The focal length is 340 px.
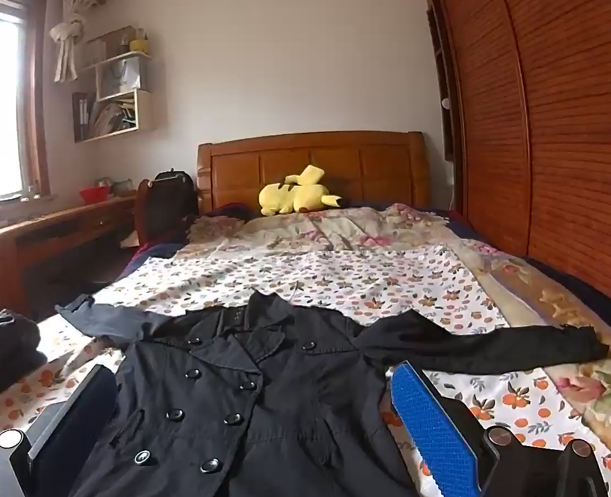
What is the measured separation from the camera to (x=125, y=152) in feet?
7.349

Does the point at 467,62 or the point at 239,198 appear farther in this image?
the point at 239,198

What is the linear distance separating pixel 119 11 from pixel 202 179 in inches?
65.64

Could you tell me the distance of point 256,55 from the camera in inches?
80.77

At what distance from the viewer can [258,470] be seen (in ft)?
1.074

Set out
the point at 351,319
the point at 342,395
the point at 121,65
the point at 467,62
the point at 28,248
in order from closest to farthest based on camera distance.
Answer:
the point at 342,395, the point at 351,319, the point at 28,248, the point at 467,62, the point at 121,65

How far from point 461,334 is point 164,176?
2023 mm

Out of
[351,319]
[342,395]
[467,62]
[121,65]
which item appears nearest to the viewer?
[342,395]

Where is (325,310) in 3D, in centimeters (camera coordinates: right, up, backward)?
(4.7, -13.7, -75.3)

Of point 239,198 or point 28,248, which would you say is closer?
point 28,248

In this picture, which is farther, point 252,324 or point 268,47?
point 268,47

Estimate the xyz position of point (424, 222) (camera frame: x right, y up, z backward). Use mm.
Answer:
(617, 139, -1683)

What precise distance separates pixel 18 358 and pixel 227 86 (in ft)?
6.933

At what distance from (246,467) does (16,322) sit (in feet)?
1.856

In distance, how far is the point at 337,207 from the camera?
1.880m

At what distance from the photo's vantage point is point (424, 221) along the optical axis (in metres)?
1.699

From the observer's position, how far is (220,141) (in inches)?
86.69

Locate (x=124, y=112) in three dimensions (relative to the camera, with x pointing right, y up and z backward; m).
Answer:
(-1.217, 0.974, -1.990)

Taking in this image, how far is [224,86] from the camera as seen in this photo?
2.112m

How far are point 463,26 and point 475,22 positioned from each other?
0.501 feet

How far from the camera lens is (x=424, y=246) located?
1.313m

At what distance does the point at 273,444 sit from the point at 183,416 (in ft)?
0.503

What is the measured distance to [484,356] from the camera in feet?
1.726
